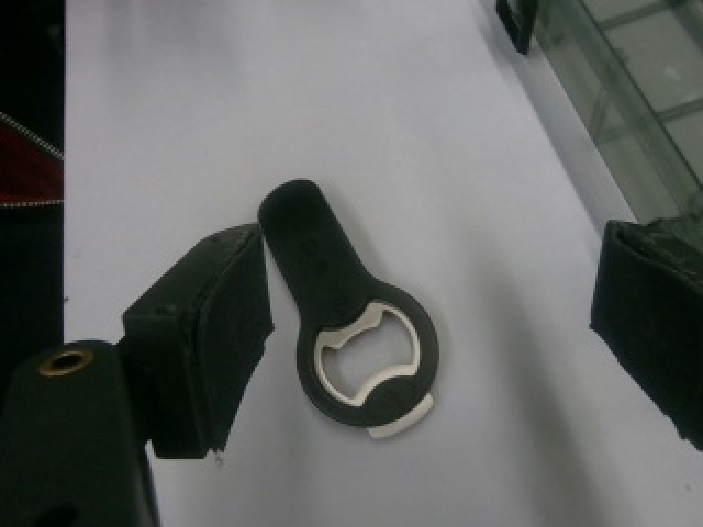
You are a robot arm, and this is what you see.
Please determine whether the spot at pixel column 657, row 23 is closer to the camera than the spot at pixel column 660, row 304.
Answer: no
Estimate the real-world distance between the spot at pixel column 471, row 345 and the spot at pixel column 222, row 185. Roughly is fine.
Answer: 5 inches
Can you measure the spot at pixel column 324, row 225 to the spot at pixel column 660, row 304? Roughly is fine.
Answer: They're about 5 inches apart.
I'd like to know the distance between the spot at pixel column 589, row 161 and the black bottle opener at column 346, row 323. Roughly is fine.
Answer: About 4 inches, straight-line.
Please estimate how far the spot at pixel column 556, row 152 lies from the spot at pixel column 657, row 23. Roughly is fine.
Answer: Roughly 3 inches.
